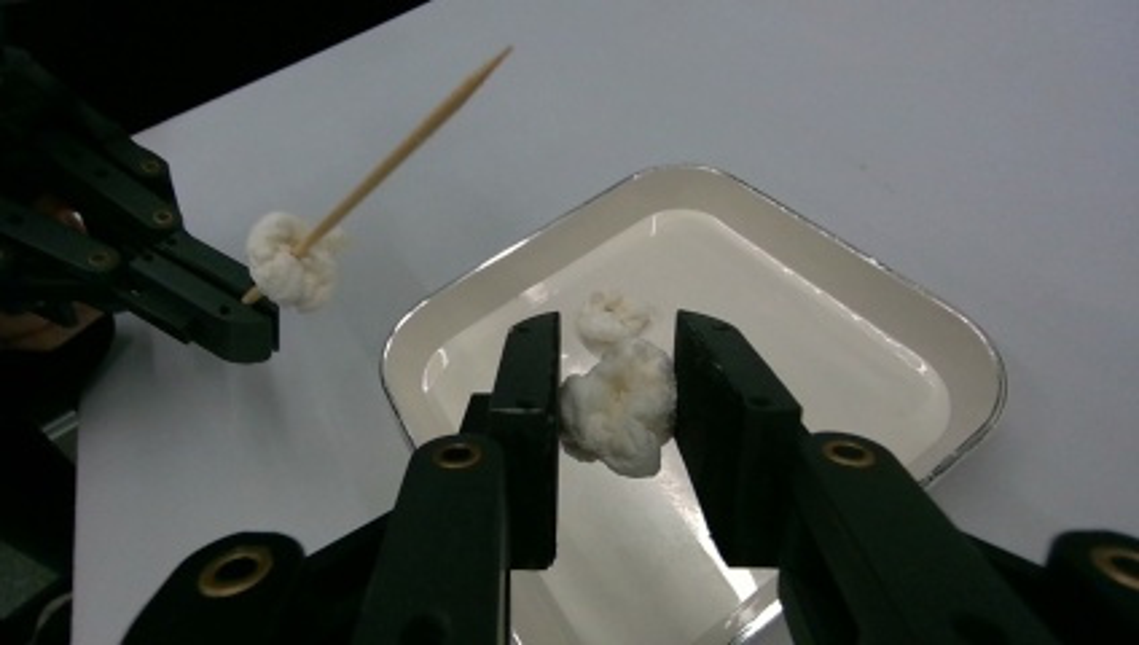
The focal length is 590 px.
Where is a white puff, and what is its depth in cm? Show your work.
Pixel: (619, 399)
Opposite edges: (617, 342), (617, 471)
Size in the image = 471 - 342 = 129 px
Physical size ≈ 2.1 cm
Depth = focal length × physical size / size in the image = 590 × 2.1 / 129 = 9.6 cm
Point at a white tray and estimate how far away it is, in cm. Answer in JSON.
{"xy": [885, 361], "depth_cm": 17.8}
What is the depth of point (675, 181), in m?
0.236
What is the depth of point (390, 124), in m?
0.353
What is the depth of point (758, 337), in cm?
19.4
